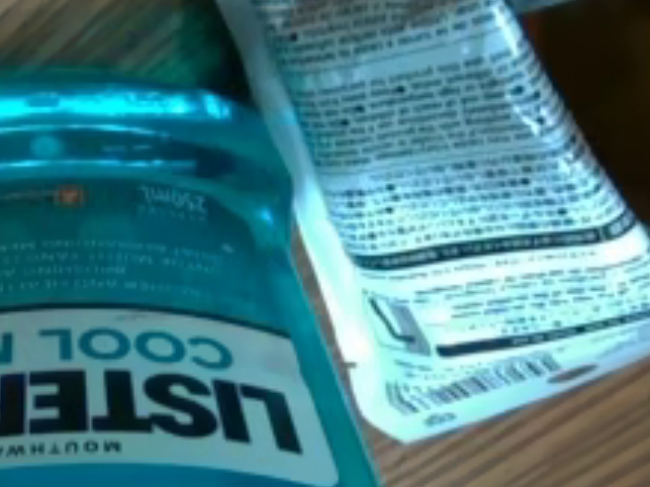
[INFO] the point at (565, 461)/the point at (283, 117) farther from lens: The point at (565, 461).
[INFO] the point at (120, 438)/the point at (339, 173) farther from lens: The point at (339, 173).
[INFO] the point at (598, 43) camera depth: 0.184 metres.
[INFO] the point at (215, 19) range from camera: 0.166 metres.
